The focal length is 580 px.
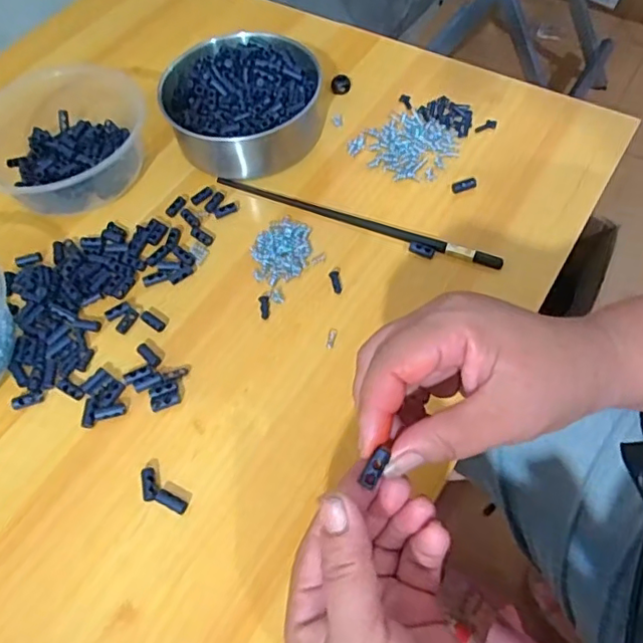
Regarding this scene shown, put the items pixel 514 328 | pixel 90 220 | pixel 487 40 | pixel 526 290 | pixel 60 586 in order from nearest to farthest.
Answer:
pixel 514 328 → pixel 60 586 → pixel 526 290 → pixel 90 220 → pixel 487 40

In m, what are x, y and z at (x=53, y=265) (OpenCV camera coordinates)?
(-0.198, -0.042, 0.427)

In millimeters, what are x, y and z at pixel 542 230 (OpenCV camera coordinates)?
(160, -67, 421)

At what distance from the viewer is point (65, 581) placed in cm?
33.3

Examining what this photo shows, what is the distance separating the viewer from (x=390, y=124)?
0.477 meters

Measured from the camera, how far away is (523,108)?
1.566 ft

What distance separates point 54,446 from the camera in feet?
1.207

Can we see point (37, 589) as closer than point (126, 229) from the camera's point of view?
Yes

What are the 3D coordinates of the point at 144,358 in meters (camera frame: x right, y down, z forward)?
(-0.117, 0.024, 0.388)

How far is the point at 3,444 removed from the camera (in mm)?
371

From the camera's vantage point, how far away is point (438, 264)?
0.413m

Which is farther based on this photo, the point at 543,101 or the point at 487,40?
the point at 487,40

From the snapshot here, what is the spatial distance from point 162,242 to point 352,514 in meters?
0.269

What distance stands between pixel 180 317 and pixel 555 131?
33.2 centimetres

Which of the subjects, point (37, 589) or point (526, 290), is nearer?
point (37, 589)

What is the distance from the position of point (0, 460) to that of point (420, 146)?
0.371 m

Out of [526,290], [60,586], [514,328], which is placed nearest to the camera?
[514,328]

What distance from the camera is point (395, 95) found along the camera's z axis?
0.495m

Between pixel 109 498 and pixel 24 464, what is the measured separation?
6.2 cm

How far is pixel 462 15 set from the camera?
1.124m

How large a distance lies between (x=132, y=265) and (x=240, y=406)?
13.8cm

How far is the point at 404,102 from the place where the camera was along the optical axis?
48.8cm

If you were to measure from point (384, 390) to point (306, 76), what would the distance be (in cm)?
31.4
